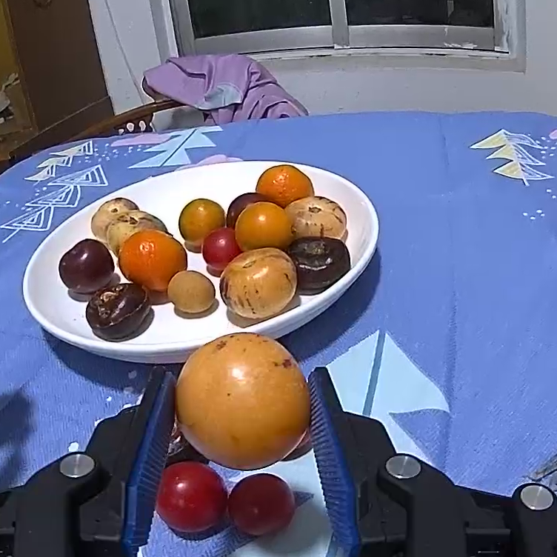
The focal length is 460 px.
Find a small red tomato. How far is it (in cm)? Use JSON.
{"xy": [261, 504], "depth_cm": 16.1}
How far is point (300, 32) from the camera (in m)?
1.369
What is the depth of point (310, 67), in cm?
133.0
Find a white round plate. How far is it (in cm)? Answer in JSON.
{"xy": [163, 196], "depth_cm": 42.0}
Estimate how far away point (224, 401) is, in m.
0.108
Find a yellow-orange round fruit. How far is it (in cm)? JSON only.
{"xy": [241, 400], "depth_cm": 10.8}
